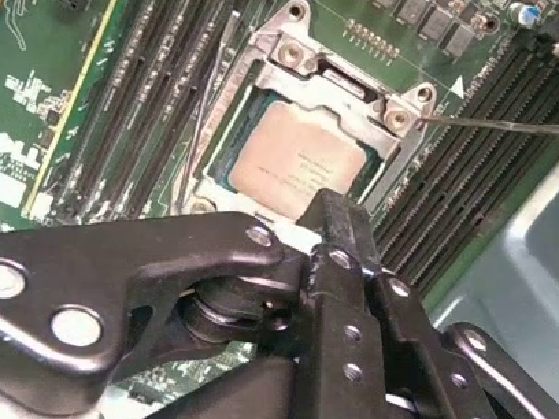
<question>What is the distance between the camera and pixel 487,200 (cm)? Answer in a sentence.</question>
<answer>In this image, the depth of pixel 487,200 is roughly 22.4 cm.</answer>
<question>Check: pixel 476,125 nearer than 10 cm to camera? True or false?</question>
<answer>False</answer>
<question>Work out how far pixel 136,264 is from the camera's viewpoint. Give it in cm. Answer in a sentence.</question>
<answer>Pixel 136,264 lies at roughly 8.6 cm from the camera.</answer>
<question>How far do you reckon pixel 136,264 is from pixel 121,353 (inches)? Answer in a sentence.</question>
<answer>As the crow flies, pixel 136,264 to pixel 121,353 is 0.7 in.</answer>
